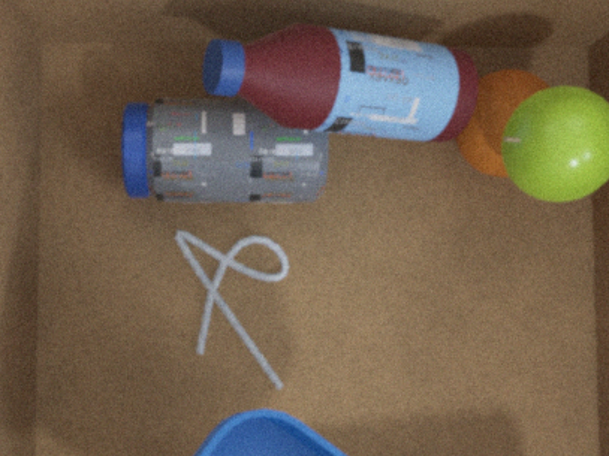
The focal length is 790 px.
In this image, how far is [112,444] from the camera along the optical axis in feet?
1.713

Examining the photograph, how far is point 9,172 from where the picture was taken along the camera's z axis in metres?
0.462

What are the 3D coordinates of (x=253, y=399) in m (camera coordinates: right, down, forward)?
(-0.036, 0.119, 0.536)

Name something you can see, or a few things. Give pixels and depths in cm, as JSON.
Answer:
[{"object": "jar", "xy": [219, 153], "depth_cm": 48.8}]

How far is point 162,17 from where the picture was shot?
1.689 feet

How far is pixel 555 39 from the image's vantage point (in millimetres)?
575

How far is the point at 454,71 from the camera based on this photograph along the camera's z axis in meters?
0.484

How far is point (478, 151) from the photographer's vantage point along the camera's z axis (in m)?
0.526

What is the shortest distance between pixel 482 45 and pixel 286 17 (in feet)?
0.498

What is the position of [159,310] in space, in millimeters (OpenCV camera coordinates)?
(-102, 57, 537)

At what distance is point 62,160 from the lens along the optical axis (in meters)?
0.543

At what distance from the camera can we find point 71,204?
0.540 m
